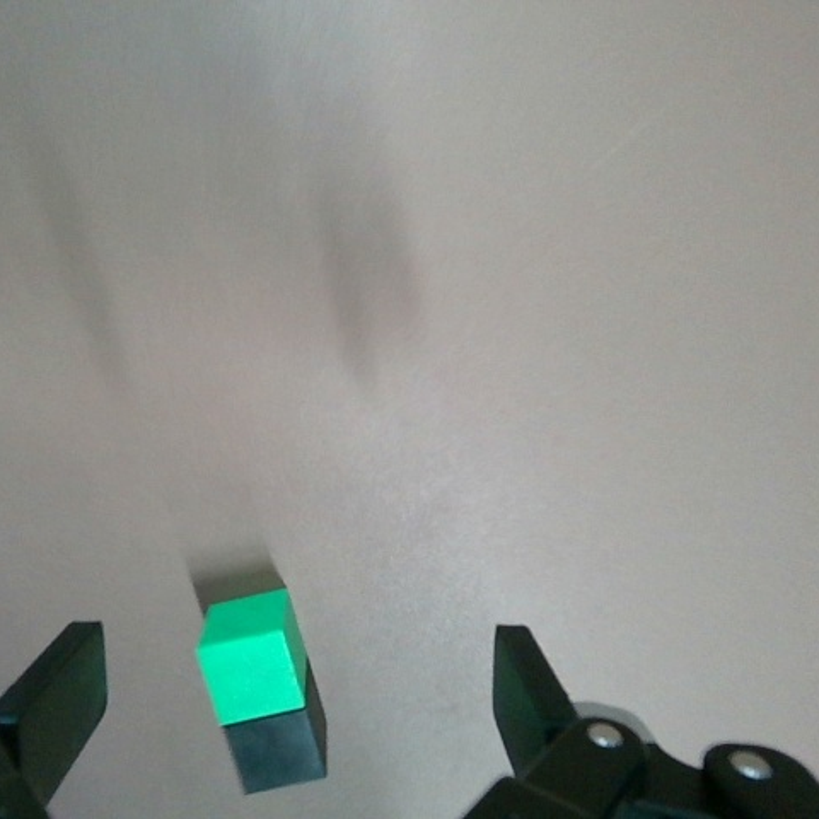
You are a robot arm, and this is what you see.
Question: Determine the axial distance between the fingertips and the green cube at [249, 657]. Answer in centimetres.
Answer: 7.0

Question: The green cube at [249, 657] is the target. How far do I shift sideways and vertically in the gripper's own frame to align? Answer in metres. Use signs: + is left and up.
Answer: 0.023, -0.031

